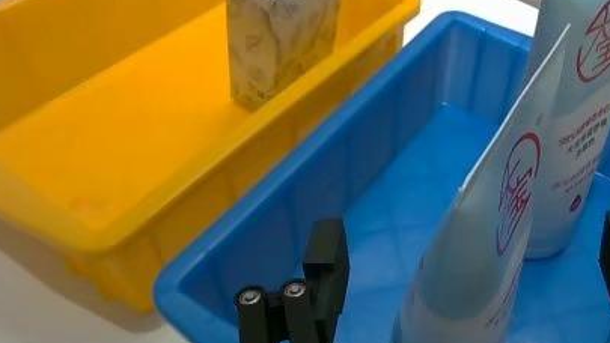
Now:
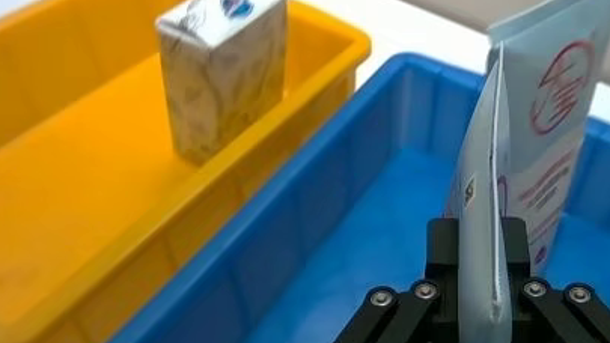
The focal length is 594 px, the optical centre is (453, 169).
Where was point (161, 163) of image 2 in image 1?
[219, 108]
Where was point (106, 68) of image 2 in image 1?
[169, 19]
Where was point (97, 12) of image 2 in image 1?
out of view
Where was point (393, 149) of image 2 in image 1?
[436, 105]
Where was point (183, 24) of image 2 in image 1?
out of view
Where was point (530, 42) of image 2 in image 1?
out of view
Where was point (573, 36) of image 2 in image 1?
out of view
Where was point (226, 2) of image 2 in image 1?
out of view
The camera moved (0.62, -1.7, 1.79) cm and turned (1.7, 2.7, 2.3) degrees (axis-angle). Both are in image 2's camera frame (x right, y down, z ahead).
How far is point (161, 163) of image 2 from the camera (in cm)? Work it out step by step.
Match in image 1: (219, 108)
Lens distortion: small
Without the rotation = (219, 108) rotated by (-1.7, -2.7, -2.3) degrees = (185, 135)
Parallax in y = 135 − 163 = -28 px
Pixels from centre = 135 − 169 = -34 px
Depth = (focal length × move down − pixels from centre × move ahead) ÷ parallax = (594 × (-1.7) − (-34) × 1.79) ÷ (-28) = (-1009.8 − (-60.86)) ÷ (-28) = -948.94 ÷ (-28) = 33.9 cm
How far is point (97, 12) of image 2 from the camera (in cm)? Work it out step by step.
Match in image 1: out of view, so can't triangulate
Depth by eye ≈ 36.0 cm
